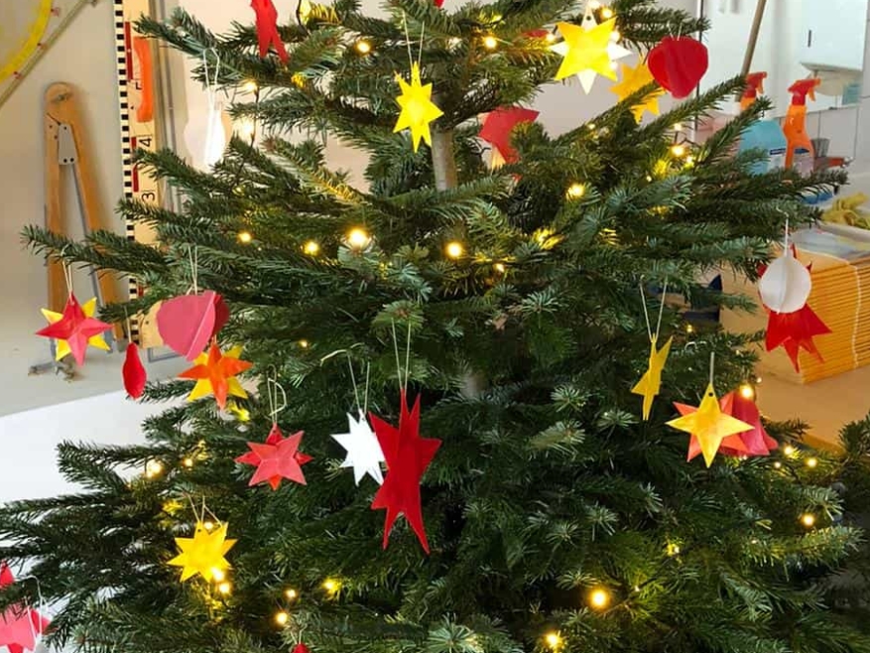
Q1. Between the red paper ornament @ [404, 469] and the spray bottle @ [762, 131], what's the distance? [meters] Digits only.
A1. 2.647

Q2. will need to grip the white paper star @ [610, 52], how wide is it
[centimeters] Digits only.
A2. 9.8

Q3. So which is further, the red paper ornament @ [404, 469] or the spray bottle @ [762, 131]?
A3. spray bottle

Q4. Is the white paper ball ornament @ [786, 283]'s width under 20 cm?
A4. Yep.

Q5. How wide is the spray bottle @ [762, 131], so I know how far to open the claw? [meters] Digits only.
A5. 0.100

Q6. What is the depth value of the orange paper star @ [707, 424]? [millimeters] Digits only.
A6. 2057

